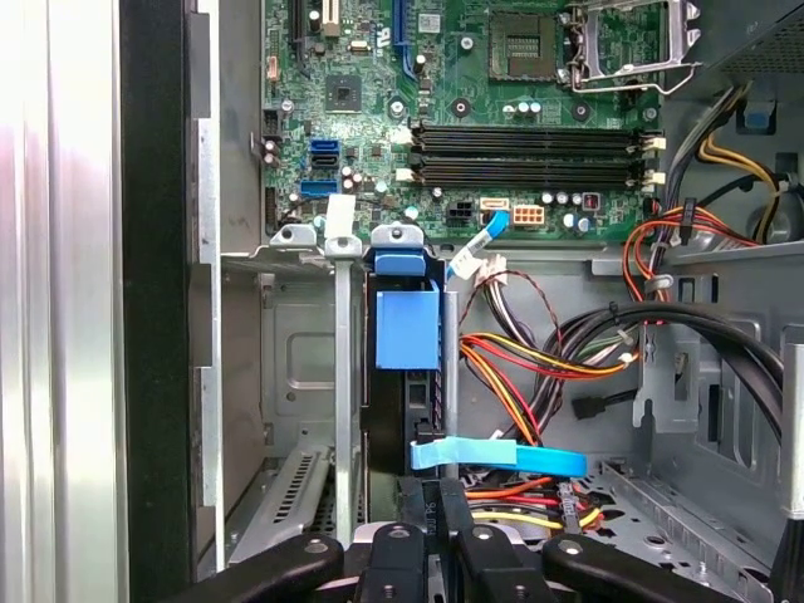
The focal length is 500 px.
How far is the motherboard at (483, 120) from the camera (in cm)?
30.5
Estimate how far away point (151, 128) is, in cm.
14.4
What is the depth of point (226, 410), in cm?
23.4
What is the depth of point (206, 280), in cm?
15.4
